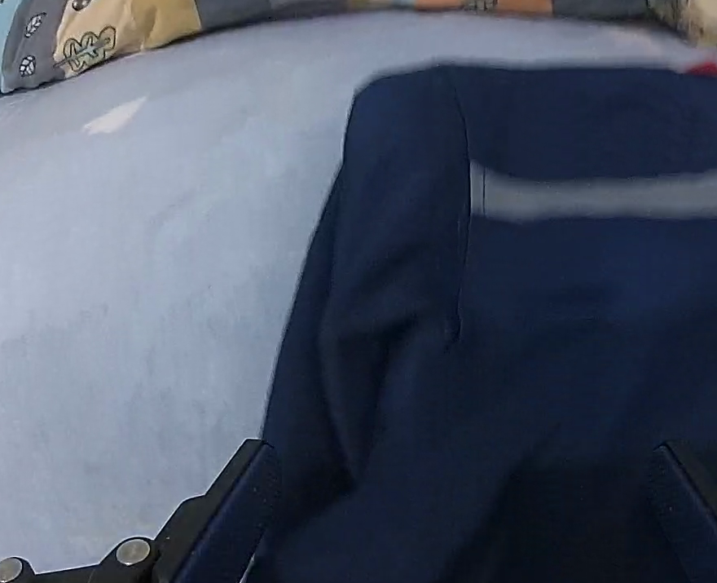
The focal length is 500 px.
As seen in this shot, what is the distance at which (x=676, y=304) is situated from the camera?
0.148 meters

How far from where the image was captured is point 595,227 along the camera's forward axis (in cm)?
17.3

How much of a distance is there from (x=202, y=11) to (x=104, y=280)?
1.743ft

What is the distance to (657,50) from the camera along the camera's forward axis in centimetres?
46.6

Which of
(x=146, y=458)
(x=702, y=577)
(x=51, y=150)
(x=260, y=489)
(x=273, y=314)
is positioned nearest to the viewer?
(x=702, y=577)

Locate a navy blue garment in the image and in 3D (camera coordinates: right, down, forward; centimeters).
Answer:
(551, 348), at (5.8, 1.7, 14.4)

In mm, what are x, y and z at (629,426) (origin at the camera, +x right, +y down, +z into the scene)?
(74, 38, 122)

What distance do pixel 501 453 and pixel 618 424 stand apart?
0.037m

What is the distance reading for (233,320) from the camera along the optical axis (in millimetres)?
223

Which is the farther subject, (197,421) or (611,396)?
(197,421)

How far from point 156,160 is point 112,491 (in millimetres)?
269

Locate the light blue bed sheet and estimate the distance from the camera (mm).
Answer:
[61,291], 261 mm

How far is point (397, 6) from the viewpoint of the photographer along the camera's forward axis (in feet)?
1.983

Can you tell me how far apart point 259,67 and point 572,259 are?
0.442 metres

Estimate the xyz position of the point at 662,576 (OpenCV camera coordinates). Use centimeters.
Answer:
(7.0, 7.0, 9.0)

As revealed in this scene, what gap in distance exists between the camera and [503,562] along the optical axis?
0.102 meters

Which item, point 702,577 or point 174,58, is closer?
point 702,577

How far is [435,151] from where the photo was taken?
0.202 m

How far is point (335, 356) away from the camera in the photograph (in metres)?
0.148
